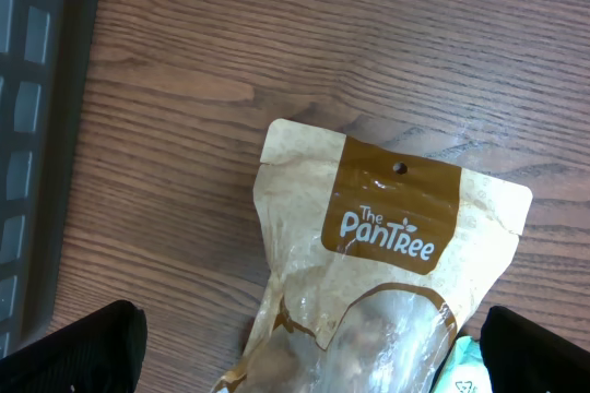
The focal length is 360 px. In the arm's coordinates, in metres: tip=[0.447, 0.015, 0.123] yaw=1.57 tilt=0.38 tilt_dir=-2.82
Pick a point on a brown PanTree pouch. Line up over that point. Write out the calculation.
Brown PanTree pouch: at (391, 225)
Going straight down, the gripper lands at: (328, 248)
Gap right in the image: about 0.031 m
Gap up in the image: about 0.012 m
Image right, in the arm's axes = (cos(yaw), sin(yaw)) = (cos(1.57), sin(1.57)) = (0.001, 1.000)
Image up, in the arm's axes = (-sin(yaw), cos(yaw)) = (-1.000, 0.001)
Move = gap right * image right + gap up * image up = 0.031 * (0.001, 1.000) + 0.012 * (-1.000, 0.001) = (-0.012, 0.031) m
Goal = tip + move = (0.447, 0.015) + (-0.012, 0.031) = (0.435, 0.046) m
Length of the move = sqrt((-0.012)^2 + 0.031^2) = 0.033 m
Lined up already (within 0.02 m)? 0.033 >= 0.02, so no
